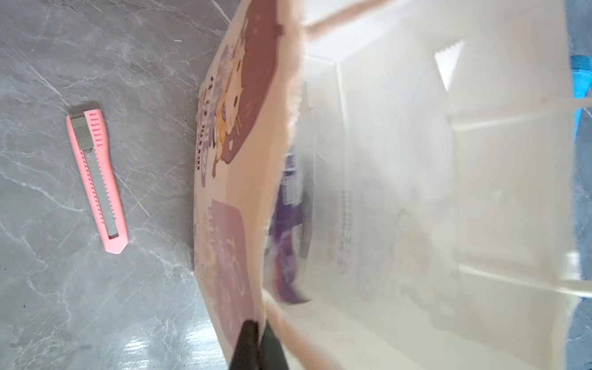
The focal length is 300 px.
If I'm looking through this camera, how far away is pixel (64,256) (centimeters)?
29 cm.
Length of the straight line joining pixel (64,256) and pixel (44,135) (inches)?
5 in.
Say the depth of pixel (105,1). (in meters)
0.29 m.
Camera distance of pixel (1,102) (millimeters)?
259 mm.
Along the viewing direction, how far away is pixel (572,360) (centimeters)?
61 cm.
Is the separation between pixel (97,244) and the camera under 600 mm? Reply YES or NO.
YES.
